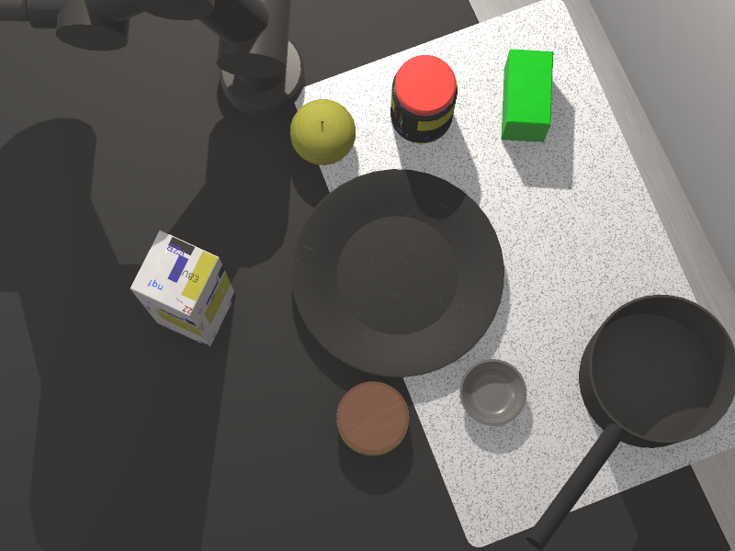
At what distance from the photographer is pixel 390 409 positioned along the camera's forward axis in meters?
1.657

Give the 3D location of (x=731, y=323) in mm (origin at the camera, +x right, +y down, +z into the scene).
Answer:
(603, 80, 2345)

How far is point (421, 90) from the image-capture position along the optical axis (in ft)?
5.419

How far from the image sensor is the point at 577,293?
1.722 metres

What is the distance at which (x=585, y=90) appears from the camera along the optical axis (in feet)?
5.829

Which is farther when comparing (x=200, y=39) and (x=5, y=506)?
(x=200, y=39)

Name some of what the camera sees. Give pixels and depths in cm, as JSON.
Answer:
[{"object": "jar", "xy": [423, 99], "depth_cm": 165.0}, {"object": "bowl", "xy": [492, 392], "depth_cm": 169.2}]

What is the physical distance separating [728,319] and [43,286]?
117.3 centimetres

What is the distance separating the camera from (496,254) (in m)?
1.709

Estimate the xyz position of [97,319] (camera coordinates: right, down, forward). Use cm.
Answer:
(-32.6, 5.3, 171.3)

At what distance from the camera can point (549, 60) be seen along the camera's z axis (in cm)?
170.9

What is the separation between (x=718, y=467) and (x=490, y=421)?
2.514ft

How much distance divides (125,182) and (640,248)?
2.096ft

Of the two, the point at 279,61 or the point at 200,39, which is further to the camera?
the point at 200,39

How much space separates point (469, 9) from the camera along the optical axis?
1.799 metres

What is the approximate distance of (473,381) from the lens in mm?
1692

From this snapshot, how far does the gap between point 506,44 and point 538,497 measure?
56.6 centimetres
